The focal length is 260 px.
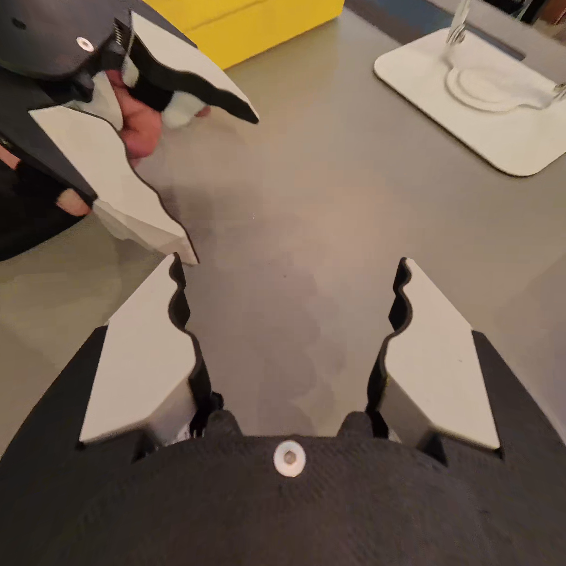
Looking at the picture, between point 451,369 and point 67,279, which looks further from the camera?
point 67,279

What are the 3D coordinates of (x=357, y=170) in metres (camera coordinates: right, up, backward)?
(0.076, 0.114, -0.258)

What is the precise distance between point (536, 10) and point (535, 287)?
1918 mm

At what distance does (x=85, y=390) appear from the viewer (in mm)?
67

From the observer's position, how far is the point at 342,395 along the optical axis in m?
0.18

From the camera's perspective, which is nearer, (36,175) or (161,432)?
(161,432)

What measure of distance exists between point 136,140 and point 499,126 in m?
0.36

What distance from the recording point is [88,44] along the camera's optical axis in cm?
12.7

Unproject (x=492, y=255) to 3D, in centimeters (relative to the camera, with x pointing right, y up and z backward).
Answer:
(18.3, 2.5, -22.3)

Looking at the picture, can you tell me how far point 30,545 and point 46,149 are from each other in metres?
0.14

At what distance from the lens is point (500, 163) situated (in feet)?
0.84

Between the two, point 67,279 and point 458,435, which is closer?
point 458,435

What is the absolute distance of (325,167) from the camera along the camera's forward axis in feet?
0.85

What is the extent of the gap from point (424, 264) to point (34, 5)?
27.4cm

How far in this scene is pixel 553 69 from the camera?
12.57 inches

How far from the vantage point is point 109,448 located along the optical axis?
5.6 centimetres

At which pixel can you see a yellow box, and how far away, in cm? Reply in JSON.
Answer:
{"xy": [246, 8], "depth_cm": 27.1}

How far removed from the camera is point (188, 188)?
9.82 inches

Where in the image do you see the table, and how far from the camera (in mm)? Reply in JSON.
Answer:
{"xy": [314, 174], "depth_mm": 257}
